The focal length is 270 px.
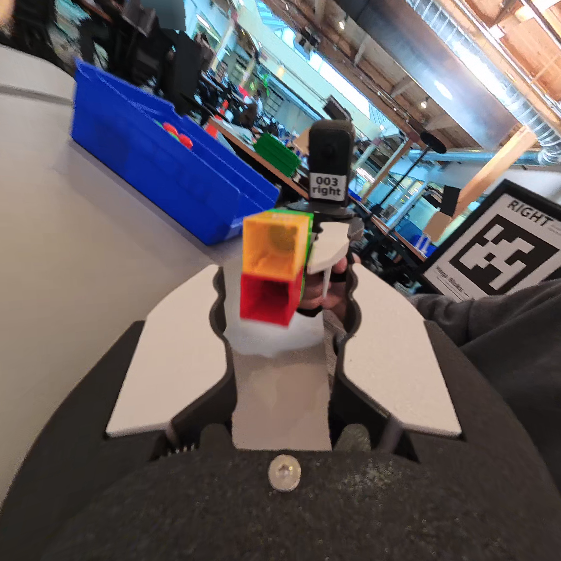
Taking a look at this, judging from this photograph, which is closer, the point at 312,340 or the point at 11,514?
the point at 11,514

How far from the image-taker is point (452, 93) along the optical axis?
3.457 meters

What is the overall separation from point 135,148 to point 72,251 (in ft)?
0.682

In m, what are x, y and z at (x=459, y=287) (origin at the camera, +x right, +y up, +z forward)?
(0.452, -0.020, 0.667)

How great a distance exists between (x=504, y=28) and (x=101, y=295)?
4563 millimetres

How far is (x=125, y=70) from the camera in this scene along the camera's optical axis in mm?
2875

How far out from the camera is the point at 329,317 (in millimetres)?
657

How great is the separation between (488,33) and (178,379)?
4376 mm

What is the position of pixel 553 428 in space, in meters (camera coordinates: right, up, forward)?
(0.256, -0.140, 0.243)

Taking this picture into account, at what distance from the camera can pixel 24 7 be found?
2052 mm

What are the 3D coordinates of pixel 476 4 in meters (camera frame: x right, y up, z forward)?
(2.228, 3.124, 3.069)

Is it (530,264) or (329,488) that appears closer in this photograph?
(329,488)

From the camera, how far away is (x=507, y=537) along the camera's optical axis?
42 mm

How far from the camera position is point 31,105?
1.409 feet

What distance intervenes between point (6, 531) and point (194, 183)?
38.8 centimetres

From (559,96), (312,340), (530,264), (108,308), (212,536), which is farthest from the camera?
(559,96)

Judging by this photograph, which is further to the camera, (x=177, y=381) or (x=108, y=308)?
(x=108, y=308)

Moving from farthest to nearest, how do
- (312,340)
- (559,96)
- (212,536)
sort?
(559,96)
(312,340)
(212,536)

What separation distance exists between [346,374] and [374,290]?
43mm

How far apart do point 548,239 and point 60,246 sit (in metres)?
0.824

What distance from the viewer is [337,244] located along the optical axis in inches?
8.27

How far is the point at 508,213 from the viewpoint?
0.617 meters

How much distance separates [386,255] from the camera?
144.11 inches
